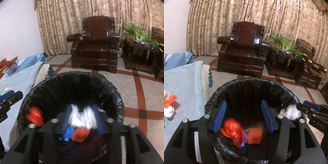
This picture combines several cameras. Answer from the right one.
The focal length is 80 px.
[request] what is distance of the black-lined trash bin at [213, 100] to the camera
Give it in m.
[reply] About 0.213 meters.
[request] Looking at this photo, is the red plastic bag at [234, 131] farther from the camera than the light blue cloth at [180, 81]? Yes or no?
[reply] No.
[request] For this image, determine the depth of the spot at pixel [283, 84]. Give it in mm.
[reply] About 1313 millimeters.
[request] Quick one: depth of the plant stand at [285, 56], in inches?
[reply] About 49.1 inches.
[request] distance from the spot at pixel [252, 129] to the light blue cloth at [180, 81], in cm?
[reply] About 46.5 centimeters.
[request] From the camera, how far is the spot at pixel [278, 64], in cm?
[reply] About 177.9 centimeters.
